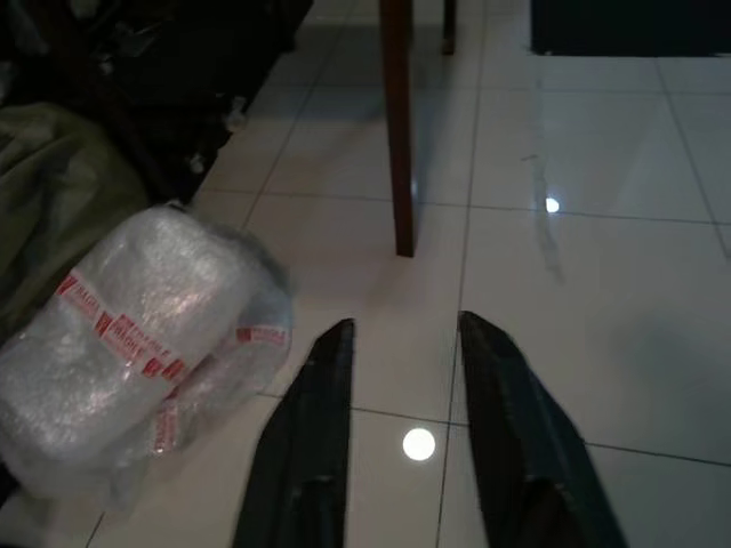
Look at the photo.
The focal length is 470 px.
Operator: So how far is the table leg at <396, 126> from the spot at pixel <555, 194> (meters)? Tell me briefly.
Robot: Straight line: 0.514 m.
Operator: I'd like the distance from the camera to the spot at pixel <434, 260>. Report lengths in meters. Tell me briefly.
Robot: 1.015 m, roughly.
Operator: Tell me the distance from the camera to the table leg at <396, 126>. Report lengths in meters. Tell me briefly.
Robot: Roughly 0.775 m from the viewpoint.
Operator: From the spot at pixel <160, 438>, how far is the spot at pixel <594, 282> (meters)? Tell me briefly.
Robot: Looks like 0.855 m.
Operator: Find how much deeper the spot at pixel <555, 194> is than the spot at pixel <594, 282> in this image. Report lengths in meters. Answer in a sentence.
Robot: It's 0.156 m farther away.
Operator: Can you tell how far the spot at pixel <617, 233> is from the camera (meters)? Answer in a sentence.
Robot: The camera is 1.009 m from the spot at pixel <617, 233>.
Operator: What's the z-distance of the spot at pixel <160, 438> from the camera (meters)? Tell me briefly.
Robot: Depth: 0.750 m.
